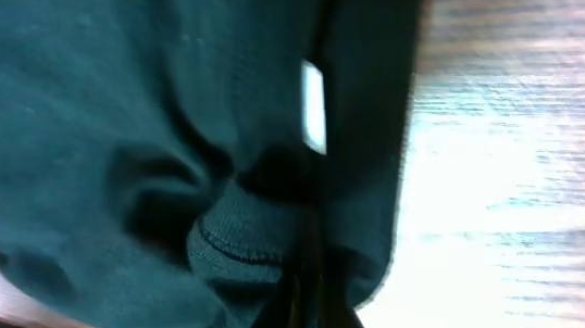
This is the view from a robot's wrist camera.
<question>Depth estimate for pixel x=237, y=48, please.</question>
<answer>0.119 m</answer>
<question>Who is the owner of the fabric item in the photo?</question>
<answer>The owner cannot be determined from the photo.</answer>
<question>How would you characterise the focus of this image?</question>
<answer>Rather soft and blurry.</answer>
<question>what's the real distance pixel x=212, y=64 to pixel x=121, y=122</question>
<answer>0.059 m</answer>
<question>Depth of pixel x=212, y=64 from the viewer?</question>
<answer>0.126 m</answer>
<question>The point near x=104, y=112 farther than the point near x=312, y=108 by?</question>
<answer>0.034 m</answer>
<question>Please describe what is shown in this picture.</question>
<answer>The picture shows a close-up of dark, bluish fabric with folds and a stitched seam, lying on a wooden-looking surface that reflects bright light.</answer>
